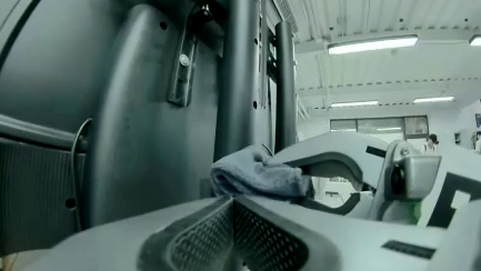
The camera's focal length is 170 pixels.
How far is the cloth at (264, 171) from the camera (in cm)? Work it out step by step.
Physical span ~ 7.3 cm
Opposite edges: (211, 170), (302, 173)
Span in pixels = sqrt((302 - 211)**2 + (173 - 170)**2) = 91 px
Depth = focal length * physical span / span in pixels = 170 * 7.3 / 91 = 13.6 cm
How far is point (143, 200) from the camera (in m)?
0.157
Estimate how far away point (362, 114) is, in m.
4.301
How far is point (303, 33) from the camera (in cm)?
220.5
